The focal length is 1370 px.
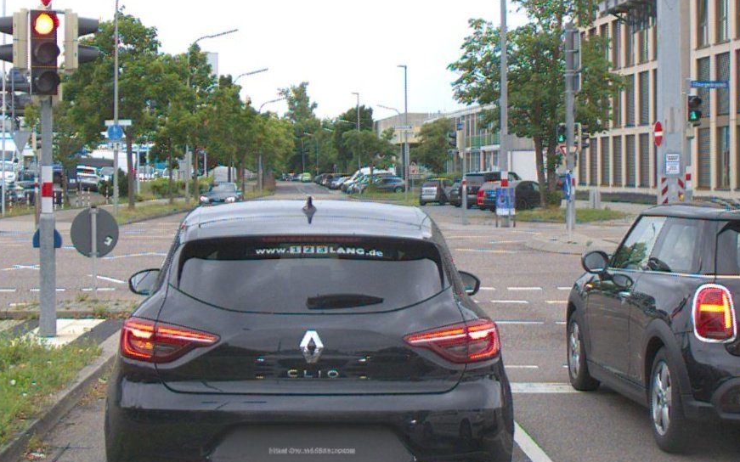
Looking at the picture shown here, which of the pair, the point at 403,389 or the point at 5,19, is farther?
the point at 5,19

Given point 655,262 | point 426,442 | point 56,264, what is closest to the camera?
point 426,442

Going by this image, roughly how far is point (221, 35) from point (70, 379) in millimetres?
67570

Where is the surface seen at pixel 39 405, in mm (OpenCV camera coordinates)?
(-2105, 1057, 8696)

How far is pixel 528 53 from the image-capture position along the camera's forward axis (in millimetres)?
56664

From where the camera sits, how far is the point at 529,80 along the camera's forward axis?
5737 cm

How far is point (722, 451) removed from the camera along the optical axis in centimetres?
803

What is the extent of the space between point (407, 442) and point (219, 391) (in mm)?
762

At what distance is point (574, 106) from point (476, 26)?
7293mm

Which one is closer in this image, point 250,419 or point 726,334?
point 250,419

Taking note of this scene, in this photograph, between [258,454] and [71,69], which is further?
[71,69]

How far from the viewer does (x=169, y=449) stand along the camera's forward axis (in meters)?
5.34

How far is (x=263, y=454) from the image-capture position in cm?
528

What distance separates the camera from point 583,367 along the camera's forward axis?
1063cm

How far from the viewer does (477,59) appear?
57769 millimetres

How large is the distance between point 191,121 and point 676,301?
197 feet

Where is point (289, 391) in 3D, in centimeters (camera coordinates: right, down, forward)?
(-31, 59, 530)

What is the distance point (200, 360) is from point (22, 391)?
407 cm

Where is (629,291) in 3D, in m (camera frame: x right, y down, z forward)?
(1.68, 0.37, 8.95)

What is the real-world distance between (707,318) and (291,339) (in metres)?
3.31

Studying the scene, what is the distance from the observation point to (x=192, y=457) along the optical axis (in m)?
5.25

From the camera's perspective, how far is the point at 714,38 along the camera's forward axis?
231ft

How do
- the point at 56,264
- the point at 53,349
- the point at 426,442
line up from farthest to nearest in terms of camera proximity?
1. the point at 56,264
2. the point at 53,349
3. the point at 426,442
